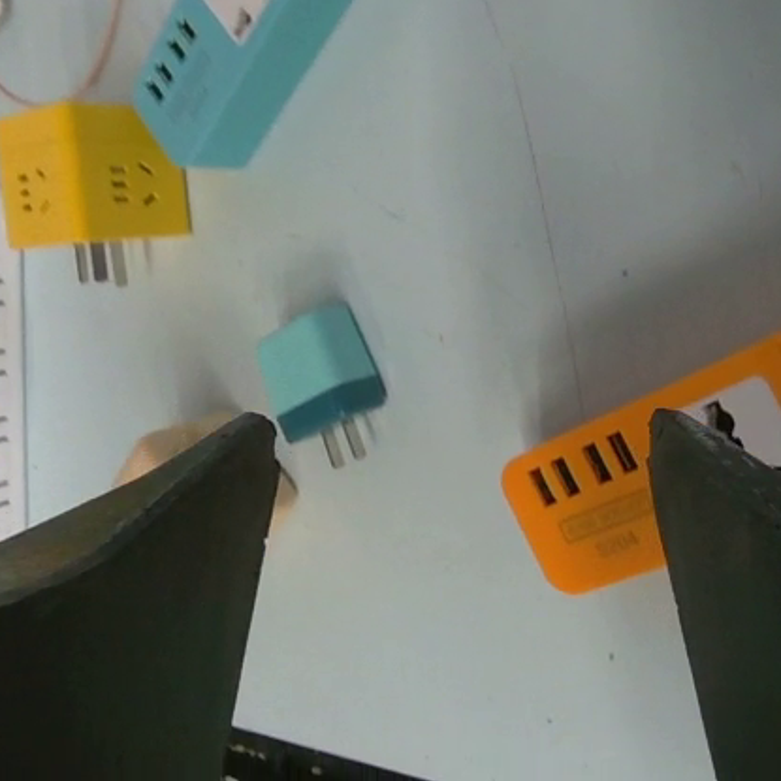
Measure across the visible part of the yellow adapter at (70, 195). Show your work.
Actual size ≈ 7.7 cm
Edges: (5, 206), (184, 178)
Size in the image = sqrt((184 - 5)^2 + (206 - 178)^2) = 181 px
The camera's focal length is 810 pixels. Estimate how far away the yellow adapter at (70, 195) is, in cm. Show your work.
Depth = focal length * actual size / size in the image = 810 * 7.7 / 181 = 34.5 cm
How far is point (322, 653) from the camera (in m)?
0.376
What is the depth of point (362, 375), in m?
0.321
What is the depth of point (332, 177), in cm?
33.0
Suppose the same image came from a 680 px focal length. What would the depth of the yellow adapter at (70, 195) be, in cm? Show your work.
Depth = focal length * actual size / size in the image = 680 * 7.7 / 181 = 28.9 cm
